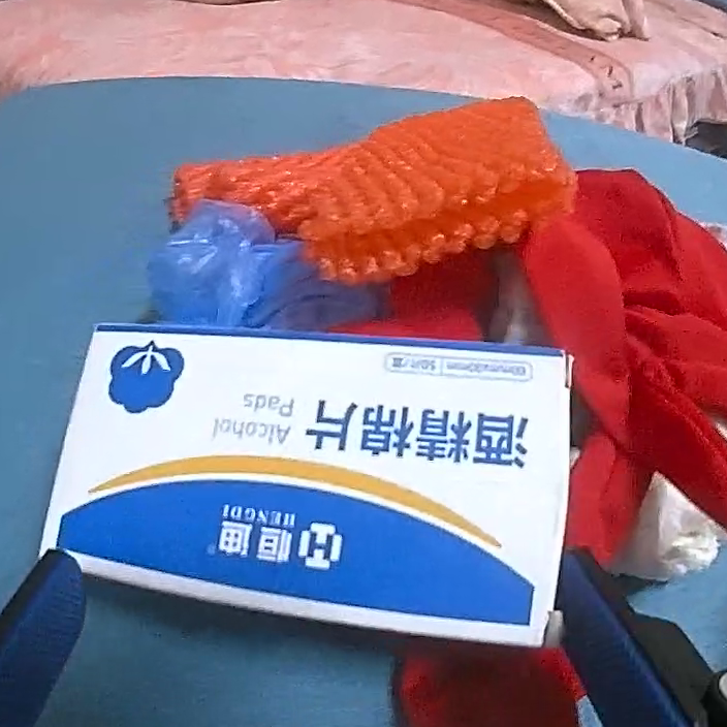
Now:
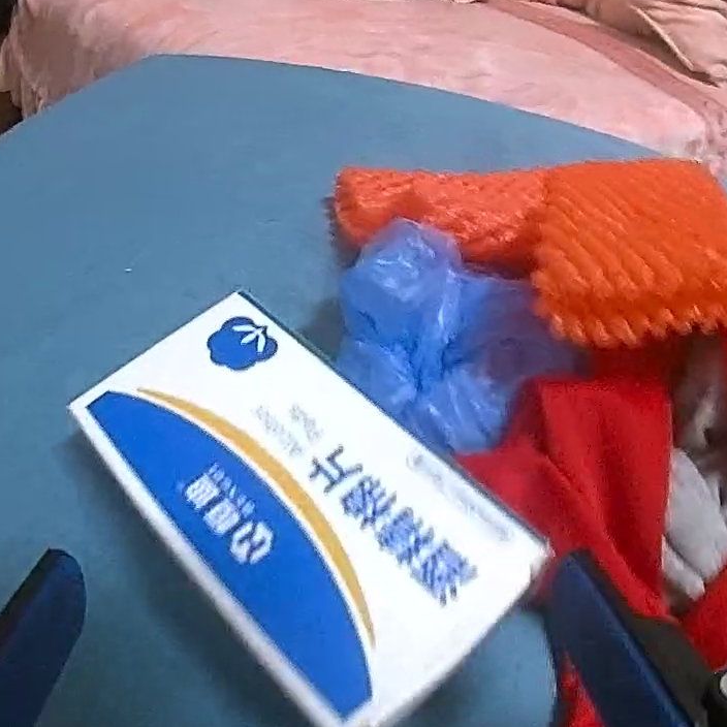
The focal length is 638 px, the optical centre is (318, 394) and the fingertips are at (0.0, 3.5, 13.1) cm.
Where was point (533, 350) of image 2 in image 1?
[334, 302]
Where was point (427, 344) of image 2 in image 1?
[225, 312]
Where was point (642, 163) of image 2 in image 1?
[462, 108]
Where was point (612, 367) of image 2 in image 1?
[417, 306]
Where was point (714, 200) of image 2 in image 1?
[515, 126]
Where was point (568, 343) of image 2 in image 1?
[346, 285]
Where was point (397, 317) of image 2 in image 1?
[191, 290]
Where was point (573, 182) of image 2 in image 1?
[382, 137]
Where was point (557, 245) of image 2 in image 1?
[333, 192]
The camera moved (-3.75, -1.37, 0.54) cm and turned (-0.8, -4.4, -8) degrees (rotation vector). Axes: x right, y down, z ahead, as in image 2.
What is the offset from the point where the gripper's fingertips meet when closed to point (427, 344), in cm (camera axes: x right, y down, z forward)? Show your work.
Match in image 1: (225, 312)
Lens distortion: small
With the camera's turn undone = (225, 312) rotated by (0.8, 4.4, 8) degrees = (287, 295)
Parallax in x = 287 - 427 = -140 px
Pixels from centre = 287 - 318 = -31 px
Depth = (focal length * move right - pixels from centre * move ahead) / parallax = (638 * (-3.75) - (-31) * 0.54) / (-140) = (-2392.5 - (-16.74)) / (-140) = -2375.76 / (-140) = 17.0 cm
Right of the camera = (x - centre x) * depth / focal length = (427 - 318) * 17.0 / 638 = 2.9 cm
Down from the camera = (y - centre y) * depth / focal length = (344 - 394) * 17.0 / 638 = -1.3 cm
Offset = (right, down, depth) - fingertips = (2.9, -1.3, 17.0) - (0.0, 3.5, 13.1) = (2.9, -4.8, 3.9) cm
Would the fingertips close on that exact spot? no
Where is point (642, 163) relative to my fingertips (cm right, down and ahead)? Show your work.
Match in image 1: (462, 108)
Lens distortion: too large to triangulate
Depth by eye ≈ 21.1 cm
Right of the camera ≈ 12.5 cm
Down from the camera ≈ -8.9 cm
Offset = (right, down, depth) - fingertips = (12.5, -8.9, 21.1) - (0.0, 3.5, 13.1) = (12.5, -12.4, 8.0) cm
Would the fingertips close on that exact spot? no
